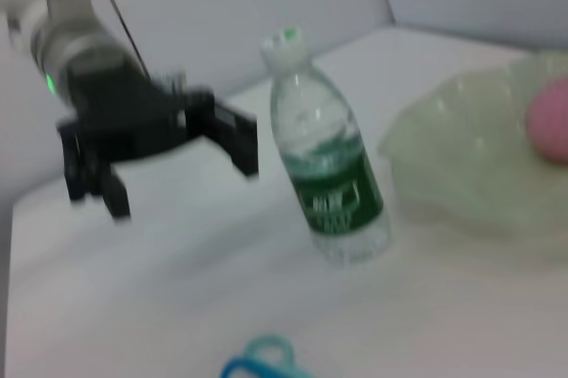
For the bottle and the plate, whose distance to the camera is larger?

plate

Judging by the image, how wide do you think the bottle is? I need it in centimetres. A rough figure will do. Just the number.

6

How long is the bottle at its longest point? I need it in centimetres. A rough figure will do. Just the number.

18

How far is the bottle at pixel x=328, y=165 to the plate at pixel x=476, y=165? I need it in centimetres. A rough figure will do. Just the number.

16

